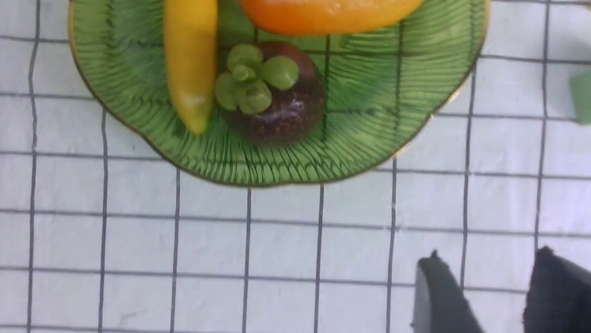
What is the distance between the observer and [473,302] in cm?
33.4

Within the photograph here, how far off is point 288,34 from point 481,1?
0.114 m

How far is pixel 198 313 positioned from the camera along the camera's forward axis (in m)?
0.337

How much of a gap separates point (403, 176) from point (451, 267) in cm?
6.7

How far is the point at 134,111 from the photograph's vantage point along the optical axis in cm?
31.1

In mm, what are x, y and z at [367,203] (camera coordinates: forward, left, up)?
(335, -48, -25)

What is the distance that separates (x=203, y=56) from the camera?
0.959 feet

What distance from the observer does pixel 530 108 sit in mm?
334

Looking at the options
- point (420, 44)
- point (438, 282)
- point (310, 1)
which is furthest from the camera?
point (420, 44)

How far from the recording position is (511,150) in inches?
13.15

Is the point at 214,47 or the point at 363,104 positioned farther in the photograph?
the point at 363,104

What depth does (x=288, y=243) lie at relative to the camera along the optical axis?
0.336 meters

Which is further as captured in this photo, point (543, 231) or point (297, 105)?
point (543, 231)

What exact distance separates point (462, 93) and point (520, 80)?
3.8 centimetres

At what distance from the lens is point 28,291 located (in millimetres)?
339

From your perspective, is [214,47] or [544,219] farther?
[544,219]

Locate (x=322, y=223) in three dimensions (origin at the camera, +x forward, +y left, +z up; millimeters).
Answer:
(335, -18, -38)

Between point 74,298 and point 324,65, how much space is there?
22.9 centimetres

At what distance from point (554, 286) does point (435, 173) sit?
0.231 metres

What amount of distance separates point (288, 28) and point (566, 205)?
0.214 metres

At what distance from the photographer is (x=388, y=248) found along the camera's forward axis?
0.335 m

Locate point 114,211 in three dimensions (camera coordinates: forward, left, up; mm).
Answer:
(338, 122, -30)

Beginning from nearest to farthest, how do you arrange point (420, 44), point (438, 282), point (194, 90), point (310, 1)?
point (438, 282) < point (310, 1) < point (194, 90) < point (420, 44)
